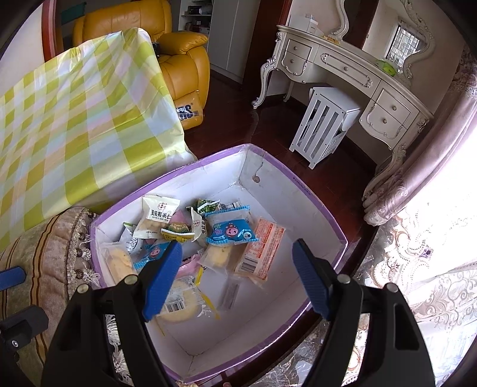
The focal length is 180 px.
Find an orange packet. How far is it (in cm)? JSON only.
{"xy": [259, 253], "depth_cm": 27.6}
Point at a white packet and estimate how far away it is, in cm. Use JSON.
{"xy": [156, 217], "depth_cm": 26.5}
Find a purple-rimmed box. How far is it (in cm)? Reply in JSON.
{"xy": [328, 220], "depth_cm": 26.6}
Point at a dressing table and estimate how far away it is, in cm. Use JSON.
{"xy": [342, 65], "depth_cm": 76.5}
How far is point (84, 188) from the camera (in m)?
0.193
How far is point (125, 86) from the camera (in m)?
0.293
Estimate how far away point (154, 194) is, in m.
0.259
